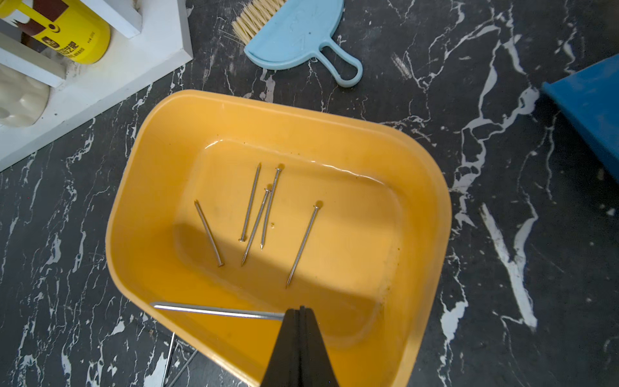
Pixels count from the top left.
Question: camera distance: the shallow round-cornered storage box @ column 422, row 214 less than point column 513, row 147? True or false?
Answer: True

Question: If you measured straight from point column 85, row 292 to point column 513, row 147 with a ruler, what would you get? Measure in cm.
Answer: 48.2

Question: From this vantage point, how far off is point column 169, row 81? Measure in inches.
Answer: 11.4

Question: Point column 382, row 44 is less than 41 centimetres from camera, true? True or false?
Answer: True

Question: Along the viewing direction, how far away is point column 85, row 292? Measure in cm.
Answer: 28.3

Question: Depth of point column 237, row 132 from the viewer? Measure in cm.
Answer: 22.4

